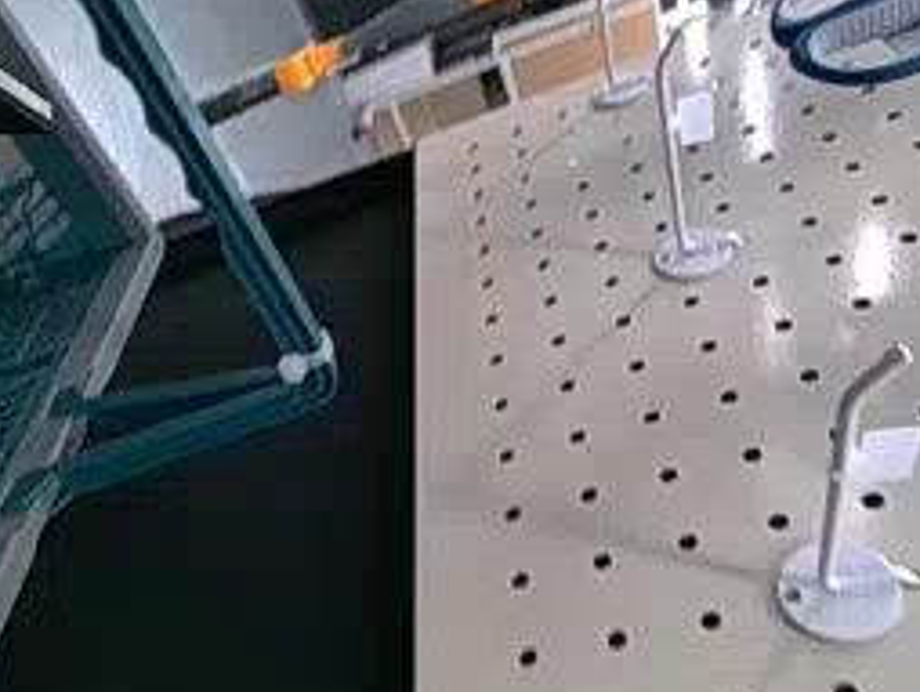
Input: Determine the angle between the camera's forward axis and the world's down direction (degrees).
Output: 52
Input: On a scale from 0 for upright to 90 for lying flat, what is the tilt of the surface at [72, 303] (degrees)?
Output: 87
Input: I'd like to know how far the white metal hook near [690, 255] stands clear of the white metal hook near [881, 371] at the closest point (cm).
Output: 15.7
